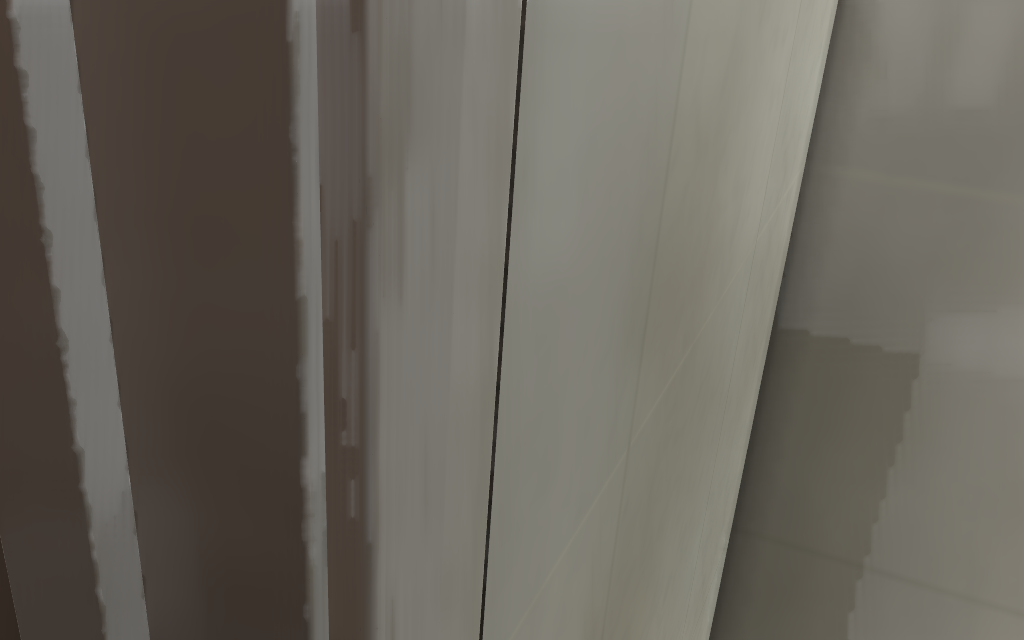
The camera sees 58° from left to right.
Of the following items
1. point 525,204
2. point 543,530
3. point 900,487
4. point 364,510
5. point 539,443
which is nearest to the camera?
point 364,510

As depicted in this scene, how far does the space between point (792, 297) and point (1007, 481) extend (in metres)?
0.267

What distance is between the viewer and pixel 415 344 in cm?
17.3

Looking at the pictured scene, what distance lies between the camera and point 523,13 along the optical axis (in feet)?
0.595

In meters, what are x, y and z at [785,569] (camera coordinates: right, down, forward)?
(0.300, 0.274, 1.009)

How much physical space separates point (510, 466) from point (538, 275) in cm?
5.1

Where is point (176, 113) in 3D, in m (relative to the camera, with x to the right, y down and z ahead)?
(-0.056, -0.034, 0.152)

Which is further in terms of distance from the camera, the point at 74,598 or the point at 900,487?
the point at 900,487

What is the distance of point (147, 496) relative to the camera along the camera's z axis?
192 mm

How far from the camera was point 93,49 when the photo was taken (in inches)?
6.09

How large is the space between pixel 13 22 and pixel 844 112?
0.784 metres

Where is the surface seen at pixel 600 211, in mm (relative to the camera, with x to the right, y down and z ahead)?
(25, -31, 261)

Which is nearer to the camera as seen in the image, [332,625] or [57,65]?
[57,65]

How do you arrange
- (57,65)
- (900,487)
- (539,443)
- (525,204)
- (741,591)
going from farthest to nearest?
(741,591), (900,487), (539,443), (525,204), (57,65)

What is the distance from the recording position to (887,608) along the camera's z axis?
976mm

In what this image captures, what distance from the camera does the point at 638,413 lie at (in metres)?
0.379

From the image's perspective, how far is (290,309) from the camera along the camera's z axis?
0.158m

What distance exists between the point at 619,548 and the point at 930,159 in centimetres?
56.3

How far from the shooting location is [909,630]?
0.975 m

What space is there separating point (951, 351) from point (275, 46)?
2.773 ft

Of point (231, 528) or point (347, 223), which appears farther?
point (231, 528)

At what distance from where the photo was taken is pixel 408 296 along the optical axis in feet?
0.547

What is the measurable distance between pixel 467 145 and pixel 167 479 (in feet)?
0.300
